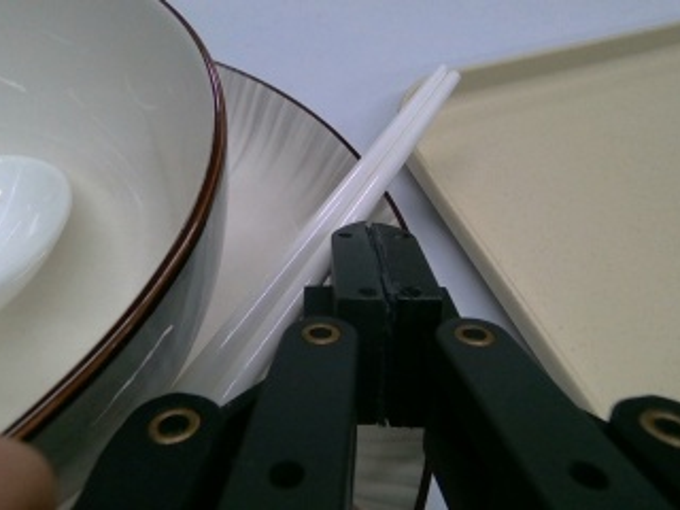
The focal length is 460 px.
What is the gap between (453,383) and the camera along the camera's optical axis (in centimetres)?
6.6

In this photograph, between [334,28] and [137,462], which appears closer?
[137,462]

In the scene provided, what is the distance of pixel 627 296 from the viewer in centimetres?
14.8

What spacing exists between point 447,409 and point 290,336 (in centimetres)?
2.7

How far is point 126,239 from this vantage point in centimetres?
13.3

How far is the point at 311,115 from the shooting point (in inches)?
5.15

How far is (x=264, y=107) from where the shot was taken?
0.136 m

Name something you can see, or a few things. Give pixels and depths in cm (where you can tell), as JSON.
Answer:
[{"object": "ribbed plate", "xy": [285, 160], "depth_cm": 13.6}, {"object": "cream bowl", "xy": [107, 117]}]

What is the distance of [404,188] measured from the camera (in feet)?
0.530

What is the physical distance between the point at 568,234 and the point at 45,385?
0.161m

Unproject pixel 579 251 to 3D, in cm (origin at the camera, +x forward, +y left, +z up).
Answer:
(15.4, -7.8, 0.1)

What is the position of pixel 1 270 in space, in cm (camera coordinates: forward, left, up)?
(12.0, 9.1, -0.4)

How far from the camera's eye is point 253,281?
128mm

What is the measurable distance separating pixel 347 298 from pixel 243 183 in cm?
7.9

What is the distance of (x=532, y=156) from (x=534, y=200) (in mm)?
22

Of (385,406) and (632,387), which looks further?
(632,387)

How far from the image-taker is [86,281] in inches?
4.99

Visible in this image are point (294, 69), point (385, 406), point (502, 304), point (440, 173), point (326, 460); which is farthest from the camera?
point (294, 69)
